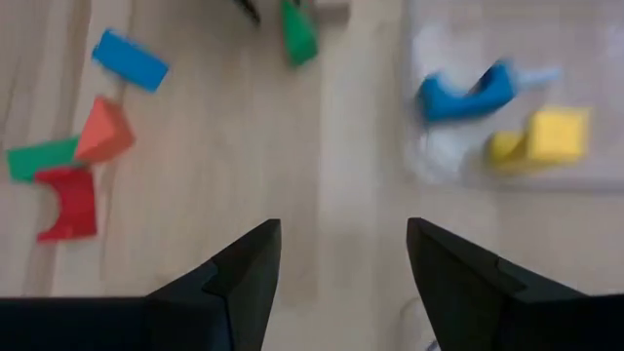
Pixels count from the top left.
In terms of the image's left and right, which way does the red block near <70, 180> go to reach the green block near <299, 33>?
=> right
Taking the green block near <299, 33> as reference, does the blue block near <120, 54> lie to the right or left of it in the picture?
=> left
The wooden block near <107, 137> is the target. Which way does the green block near <299, 33> have to move in the image to reach it, right or left?
=> left
I'm curious, is the blue block near <120, 54> wider than 0.014 m?
=> yep
To land on the wooden block near <107, 137>, should the blue block near <120, 54> move up or down on screen?
=> down
